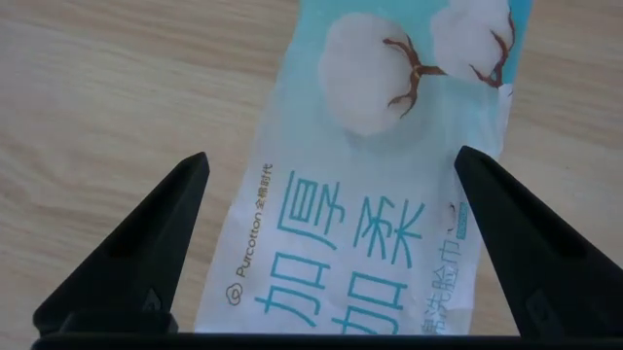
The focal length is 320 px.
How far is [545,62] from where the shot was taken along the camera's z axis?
19.1cm

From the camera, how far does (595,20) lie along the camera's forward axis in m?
0.19

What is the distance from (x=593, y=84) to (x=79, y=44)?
313 mm

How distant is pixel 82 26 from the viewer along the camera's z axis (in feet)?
0.63

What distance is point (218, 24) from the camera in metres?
0.19

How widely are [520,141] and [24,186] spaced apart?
0.948 feet

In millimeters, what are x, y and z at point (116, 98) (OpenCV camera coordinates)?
(-116, -45, 187)

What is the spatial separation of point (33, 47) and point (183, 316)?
7.28 inches

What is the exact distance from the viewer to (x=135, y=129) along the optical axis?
18.4 centimetres

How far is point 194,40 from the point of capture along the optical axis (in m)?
0.19

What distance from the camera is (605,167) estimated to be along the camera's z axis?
0.18m

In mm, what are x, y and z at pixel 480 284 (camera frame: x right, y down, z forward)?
(96, 62, 178)

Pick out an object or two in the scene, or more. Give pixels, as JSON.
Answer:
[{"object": "pack", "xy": [370, 214]}]

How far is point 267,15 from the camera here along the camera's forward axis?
0.19 meters

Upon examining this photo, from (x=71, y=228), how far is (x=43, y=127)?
63mm
